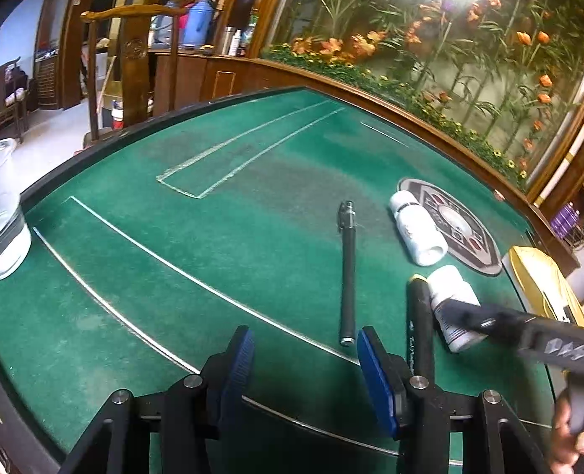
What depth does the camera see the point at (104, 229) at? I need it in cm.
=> Roughly 14.5 cm from the viewpoint.
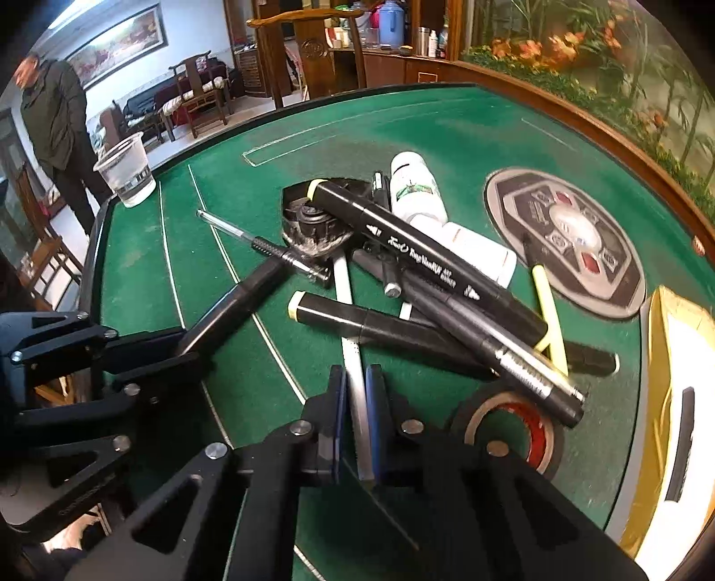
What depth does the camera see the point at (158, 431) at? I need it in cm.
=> Roughly 10.9 cm from the viewpoint.
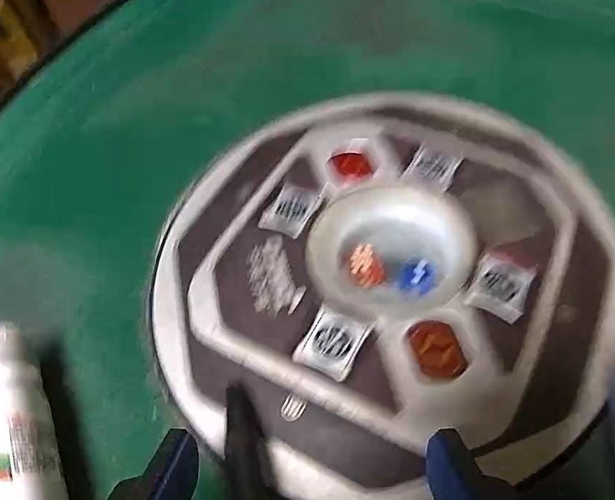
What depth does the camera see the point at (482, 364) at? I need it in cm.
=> Roughly 13.2 cm from the viewpoint.
